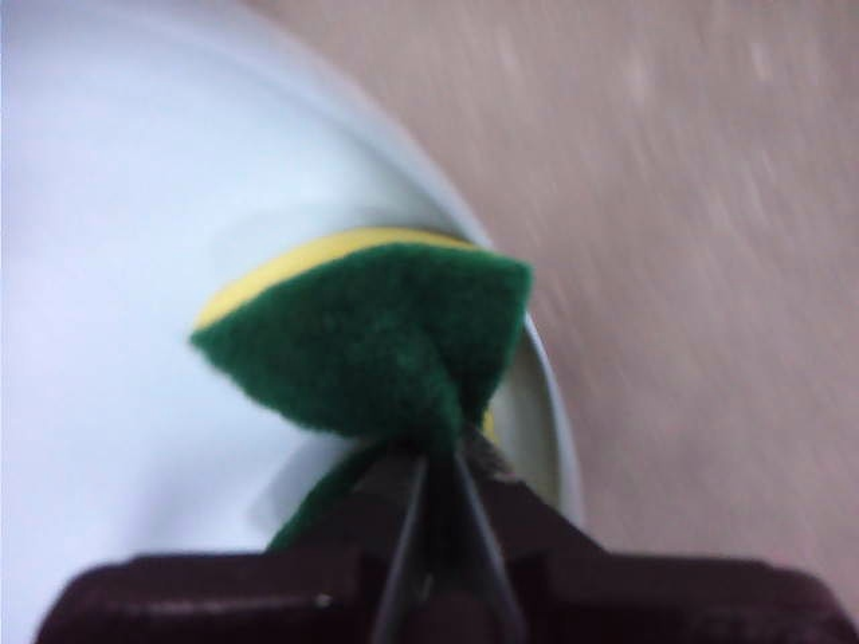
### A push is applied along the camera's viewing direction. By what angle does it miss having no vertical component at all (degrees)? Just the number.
71

